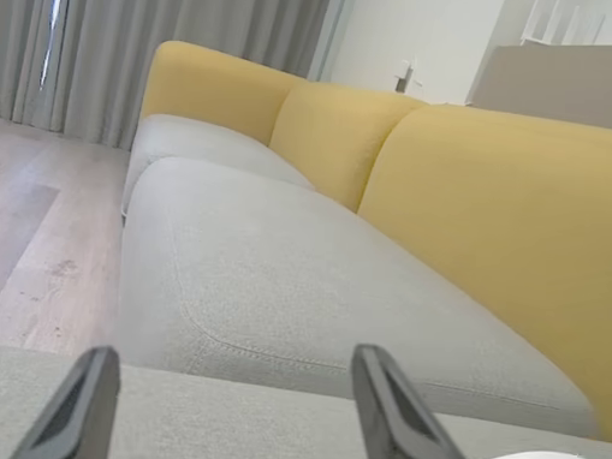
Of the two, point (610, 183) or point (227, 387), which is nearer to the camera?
point (227, 387)

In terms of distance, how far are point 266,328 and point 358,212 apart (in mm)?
1144

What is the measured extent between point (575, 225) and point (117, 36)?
9.776ft

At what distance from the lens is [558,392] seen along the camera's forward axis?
28.93 inches

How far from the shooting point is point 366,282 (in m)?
0.815

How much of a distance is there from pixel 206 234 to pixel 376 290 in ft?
0.844

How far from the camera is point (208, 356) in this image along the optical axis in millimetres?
570

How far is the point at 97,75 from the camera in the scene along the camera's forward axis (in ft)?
10.989

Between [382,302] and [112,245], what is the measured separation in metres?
1.189

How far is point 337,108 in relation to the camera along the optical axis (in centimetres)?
208.1

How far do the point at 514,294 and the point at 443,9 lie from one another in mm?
1522

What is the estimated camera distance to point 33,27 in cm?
319.9

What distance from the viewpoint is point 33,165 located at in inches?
95.91

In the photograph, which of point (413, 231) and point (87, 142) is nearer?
point (413, 231)

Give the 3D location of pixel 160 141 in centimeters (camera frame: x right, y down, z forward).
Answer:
(-45.1, -27.2, 183.5)

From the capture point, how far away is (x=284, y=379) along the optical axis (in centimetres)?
57.9

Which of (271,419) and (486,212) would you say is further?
(486,212)

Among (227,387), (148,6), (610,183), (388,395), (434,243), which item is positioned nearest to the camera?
(388,395)

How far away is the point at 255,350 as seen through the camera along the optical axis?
58.3cm

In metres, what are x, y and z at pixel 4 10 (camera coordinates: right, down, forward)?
(-1.609, -1.177, 3.139)

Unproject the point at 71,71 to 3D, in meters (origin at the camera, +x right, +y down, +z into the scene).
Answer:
(-1.317, -0.890, 3.320)

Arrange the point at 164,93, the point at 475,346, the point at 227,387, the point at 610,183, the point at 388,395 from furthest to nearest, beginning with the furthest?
the point at 164,93 > the point at 610,183 > the point at 475,346 > the point at 227,387 > the point at 388,395

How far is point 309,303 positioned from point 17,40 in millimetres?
3175
